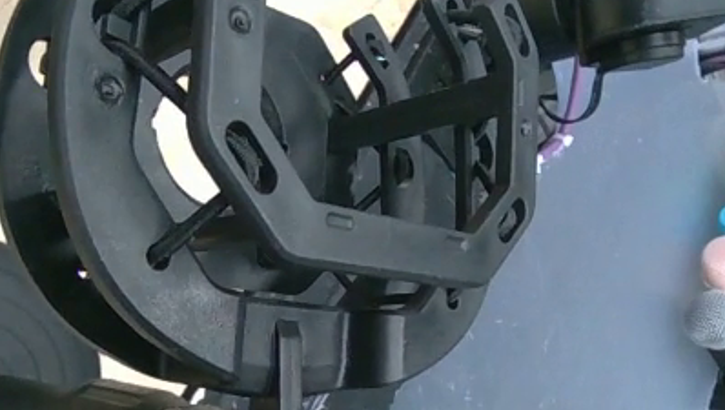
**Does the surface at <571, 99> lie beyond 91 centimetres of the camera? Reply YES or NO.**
NO.

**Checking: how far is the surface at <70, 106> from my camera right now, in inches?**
The depth of the surface at <70, 106> is 4.3 inches.

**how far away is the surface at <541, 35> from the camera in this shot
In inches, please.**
The z-distance from the camera to the surface at <541, 35> is 18.4 inches.

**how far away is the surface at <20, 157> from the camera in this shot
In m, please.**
In camera coordinates, the surface at <20, 157> has a depth of 0.119 metres.

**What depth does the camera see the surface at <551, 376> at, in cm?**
The camera sees the surface at <551, 376> at a depth of 55.0 centimetres.

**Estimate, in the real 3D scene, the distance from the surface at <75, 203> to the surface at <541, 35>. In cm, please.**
The 3D distance between the surface at <75, 203> and the surface at <541, 35> comes to 39.8 centimetres.

